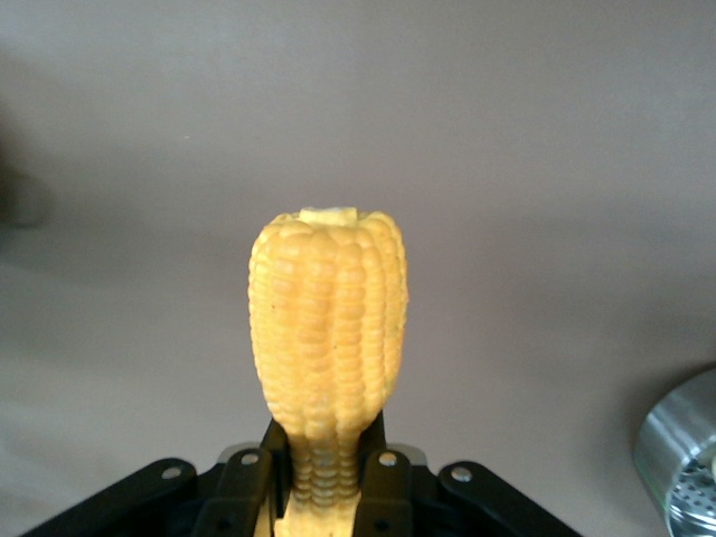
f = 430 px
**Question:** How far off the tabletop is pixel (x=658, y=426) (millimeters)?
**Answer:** 16 millimeters

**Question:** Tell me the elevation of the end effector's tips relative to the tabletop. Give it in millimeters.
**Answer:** 314 millimeters

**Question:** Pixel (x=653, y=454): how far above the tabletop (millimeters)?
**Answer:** 25 millimeters

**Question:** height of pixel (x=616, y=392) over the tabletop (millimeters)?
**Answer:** 0 millimeters

